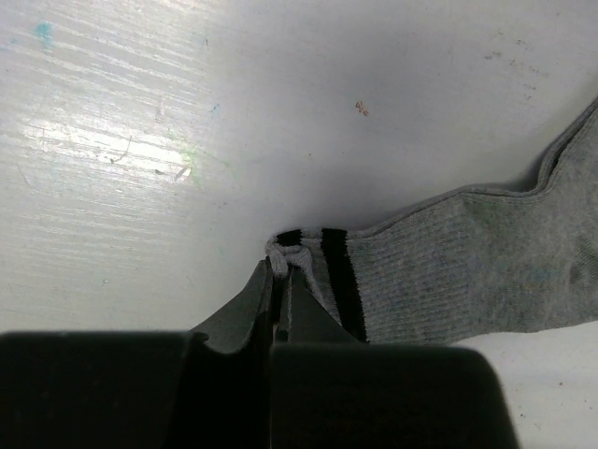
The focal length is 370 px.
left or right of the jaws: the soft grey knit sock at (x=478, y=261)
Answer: right
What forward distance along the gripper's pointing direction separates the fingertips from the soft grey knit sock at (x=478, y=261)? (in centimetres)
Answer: about 1.1 cm
